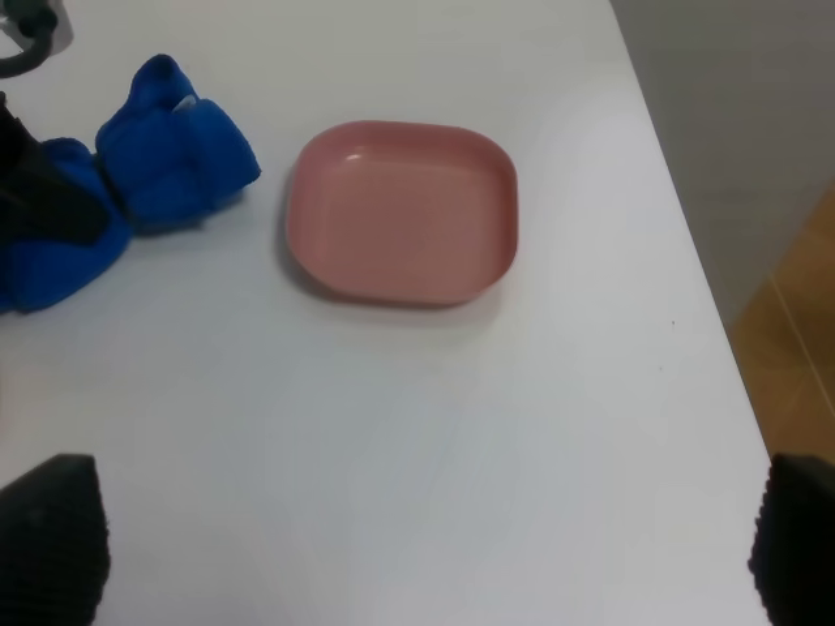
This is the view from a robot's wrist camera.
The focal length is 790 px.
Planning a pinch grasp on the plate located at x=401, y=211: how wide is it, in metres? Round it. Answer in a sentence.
The plate located at x=401, y=211 is approximately 0.15 m in width.
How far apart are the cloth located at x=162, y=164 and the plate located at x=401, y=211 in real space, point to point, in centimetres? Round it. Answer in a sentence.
The cloth located at x=162, y=164 and the plate located at x=401, y=211 are 15 cm apart.
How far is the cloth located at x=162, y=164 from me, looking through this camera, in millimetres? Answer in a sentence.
From where the picture was taken, the cloth located at x=162, y=164 is about 450 mm away.
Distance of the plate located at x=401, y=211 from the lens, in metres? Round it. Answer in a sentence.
The camera sees the plate located at x=401, y=211 at a depth of 0.52 m.
